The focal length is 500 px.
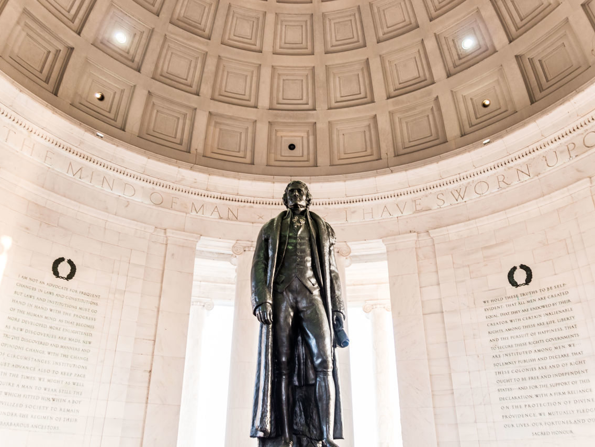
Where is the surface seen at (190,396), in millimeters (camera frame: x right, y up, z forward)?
(-3663, -5893, 16974)

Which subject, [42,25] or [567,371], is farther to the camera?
[42,25]

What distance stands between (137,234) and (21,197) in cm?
286

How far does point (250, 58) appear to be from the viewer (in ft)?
52.0

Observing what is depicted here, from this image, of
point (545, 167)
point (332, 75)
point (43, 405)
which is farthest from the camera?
point (332, 75)

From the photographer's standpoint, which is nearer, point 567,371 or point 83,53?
point 567,371

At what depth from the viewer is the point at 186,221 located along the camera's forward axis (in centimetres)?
1373

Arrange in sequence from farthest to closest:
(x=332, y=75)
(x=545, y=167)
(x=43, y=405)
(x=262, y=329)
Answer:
(x=332, y=75), (x=545, y=167), (x=43, y=405), (x=262, y=329)

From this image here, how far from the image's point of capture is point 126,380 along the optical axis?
11577 millimetres

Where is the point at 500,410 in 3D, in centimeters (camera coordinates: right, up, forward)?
(450, -413, 1114)

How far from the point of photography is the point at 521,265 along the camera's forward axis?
39.1ft

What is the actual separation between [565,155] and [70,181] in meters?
12.0

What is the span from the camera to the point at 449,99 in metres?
14.7

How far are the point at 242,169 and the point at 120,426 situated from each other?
7.91m

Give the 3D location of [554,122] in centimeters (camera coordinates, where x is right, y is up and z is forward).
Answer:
(620, 242, 1214)

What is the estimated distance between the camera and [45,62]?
12979mm

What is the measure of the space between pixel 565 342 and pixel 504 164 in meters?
4.65

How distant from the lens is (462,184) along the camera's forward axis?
1352 centimetres

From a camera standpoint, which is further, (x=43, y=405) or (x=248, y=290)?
(x=248, y=290)

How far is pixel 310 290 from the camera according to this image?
19.0 ft

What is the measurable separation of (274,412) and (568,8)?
12549 millimetres

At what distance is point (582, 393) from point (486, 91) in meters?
8.29

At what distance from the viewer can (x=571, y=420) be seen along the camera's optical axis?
10178mm
